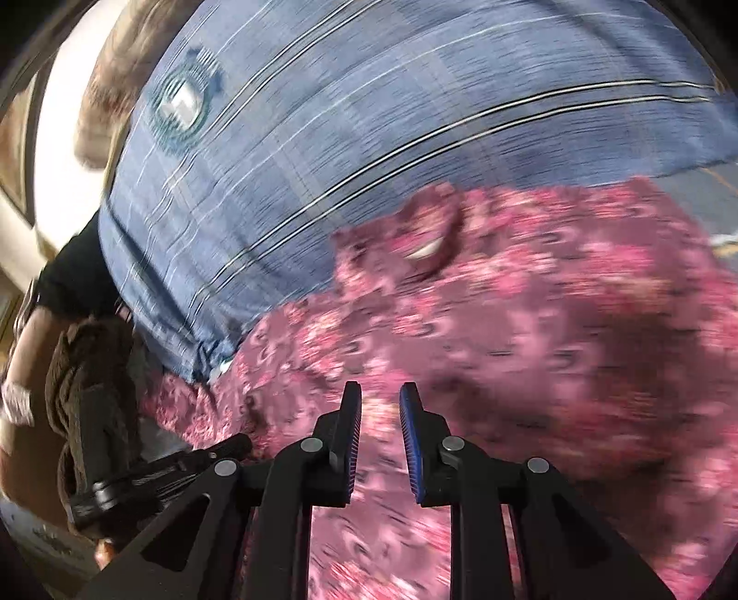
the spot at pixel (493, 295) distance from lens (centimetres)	16
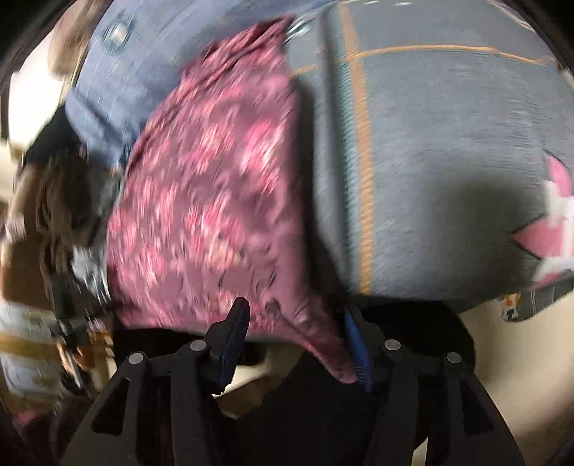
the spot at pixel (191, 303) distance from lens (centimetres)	17
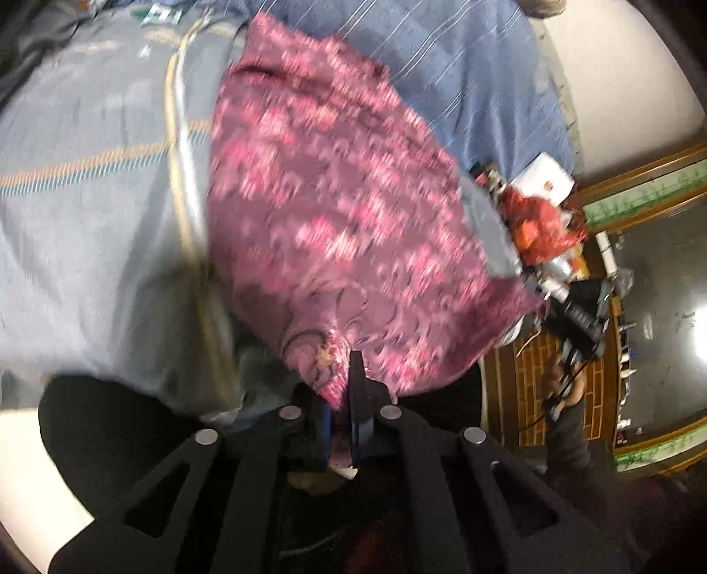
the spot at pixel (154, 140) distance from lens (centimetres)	15
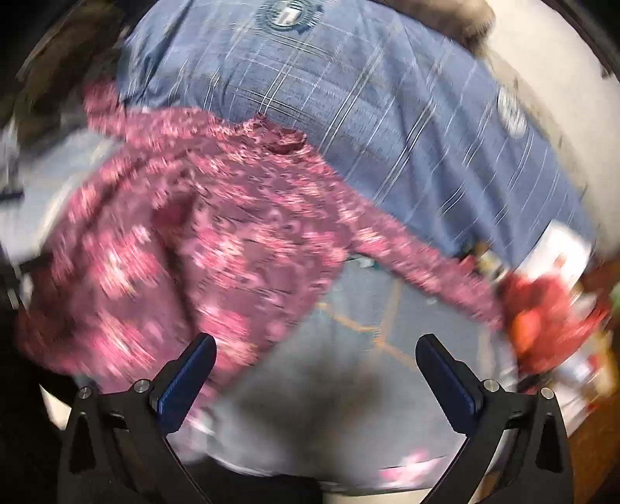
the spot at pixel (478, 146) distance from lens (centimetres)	36
